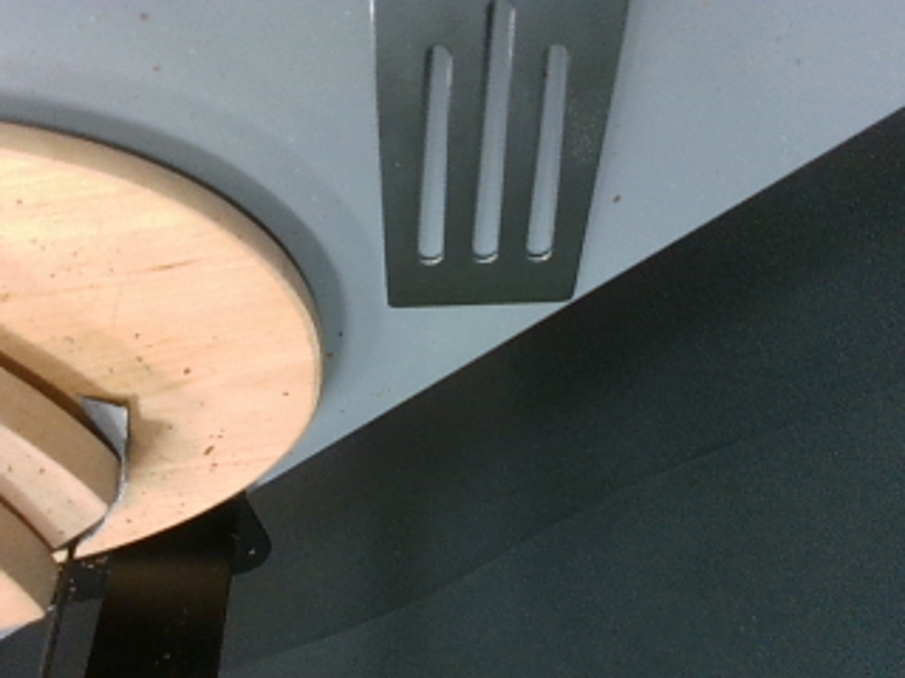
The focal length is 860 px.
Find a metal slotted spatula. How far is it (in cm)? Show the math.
Pixel: (496, 91)
Edges: (383, 152), (598, 152)
Apparent span = 598 - 383 = 215 px
Physical span ≈ 4.1 cm
Distance from the camera = focal length · physical span / apparent span = 860 · 4.1 / 215 = 16.4 cm
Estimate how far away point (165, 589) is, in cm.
21.3
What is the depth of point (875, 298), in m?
0.331
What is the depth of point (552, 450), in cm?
37.7
